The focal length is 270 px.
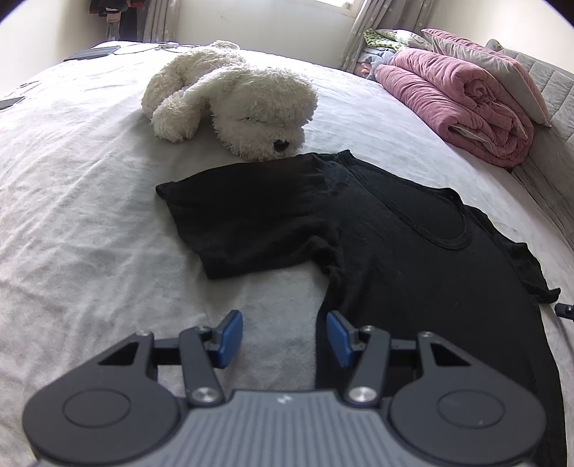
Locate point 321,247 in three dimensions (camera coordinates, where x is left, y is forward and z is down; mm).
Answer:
(-31, 219, -5)

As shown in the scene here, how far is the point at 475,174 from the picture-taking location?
550 mm

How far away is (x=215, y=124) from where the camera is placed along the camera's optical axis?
289mm

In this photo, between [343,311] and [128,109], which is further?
[128,109]

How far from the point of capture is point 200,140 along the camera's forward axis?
0.303 metres

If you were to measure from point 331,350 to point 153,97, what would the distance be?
1.266ft

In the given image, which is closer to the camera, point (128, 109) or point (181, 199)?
point (181, 199)

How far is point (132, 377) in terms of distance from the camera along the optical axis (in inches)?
2.43

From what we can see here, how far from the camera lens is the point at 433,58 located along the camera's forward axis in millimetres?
687

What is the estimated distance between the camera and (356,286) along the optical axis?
0.205 meters

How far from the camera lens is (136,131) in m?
0.294

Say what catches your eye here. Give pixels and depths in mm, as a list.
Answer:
- bed (71, 179): 211 mm

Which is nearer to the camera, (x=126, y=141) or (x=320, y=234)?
(x=320, y=234)

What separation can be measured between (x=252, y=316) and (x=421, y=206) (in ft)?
0.927

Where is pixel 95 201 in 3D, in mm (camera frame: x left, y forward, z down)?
(172, 200, -47)

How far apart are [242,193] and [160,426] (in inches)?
8.69

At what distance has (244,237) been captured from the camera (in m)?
0.208

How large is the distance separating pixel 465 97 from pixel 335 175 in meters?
0.737
